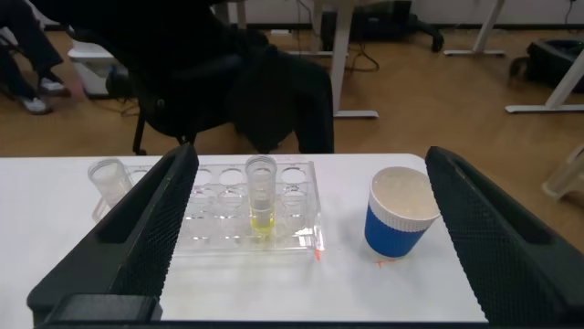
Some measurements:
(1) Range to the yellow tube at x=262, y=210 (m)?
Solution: 0.34 m.
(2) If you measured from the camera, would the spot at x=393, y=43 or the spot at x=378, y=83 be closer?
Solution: The spot at x=378, y=83.
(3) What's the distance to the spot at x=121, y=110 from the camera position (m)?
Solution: 1.87 m.
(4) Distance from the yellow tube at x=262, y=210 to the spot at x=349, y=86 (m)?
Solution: 1.96 m.
